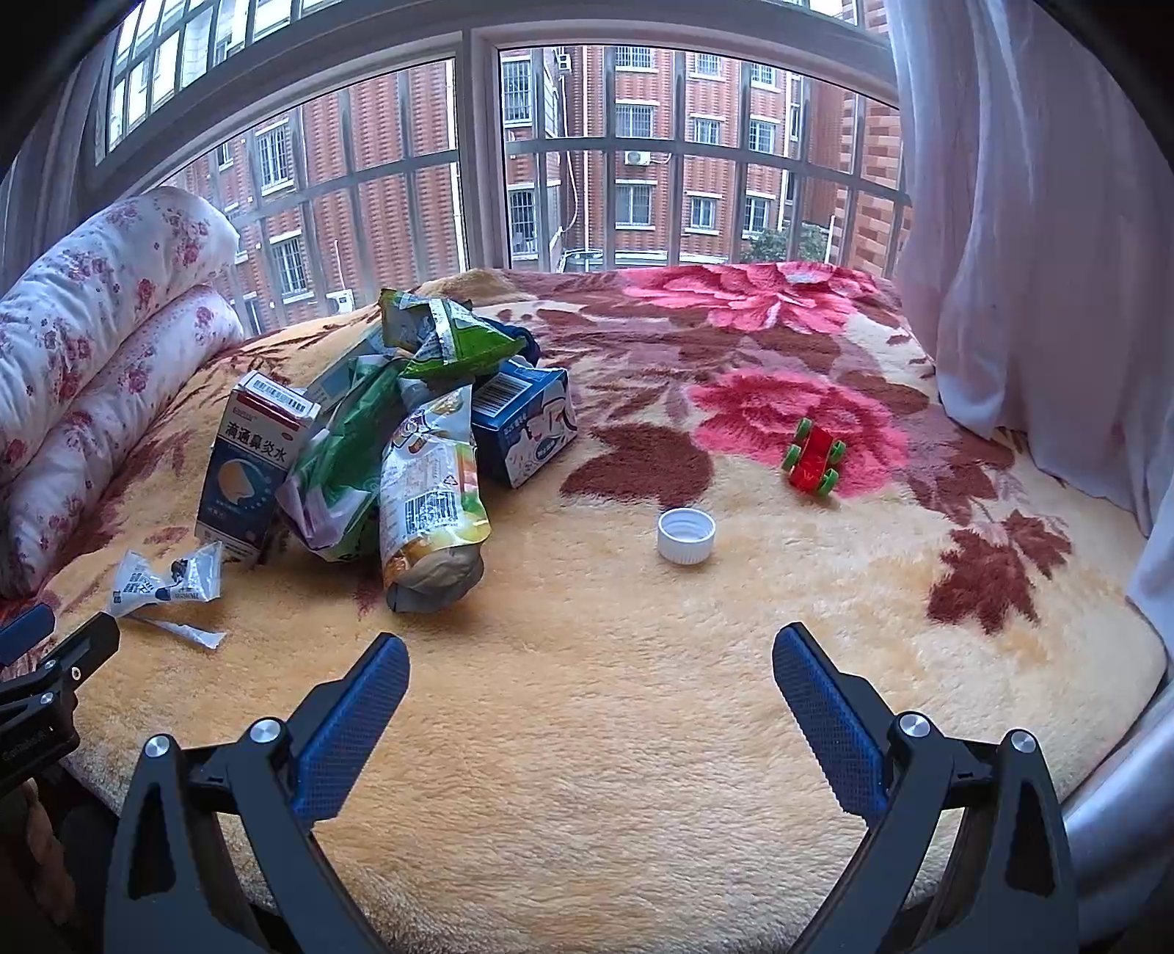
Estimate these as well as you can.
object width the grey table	Not visible.
blue-white box (x, y)	[524, 425]
pixel of the blue carton	[249, 463]
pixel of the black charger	No black charger in view.
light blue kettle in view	False.
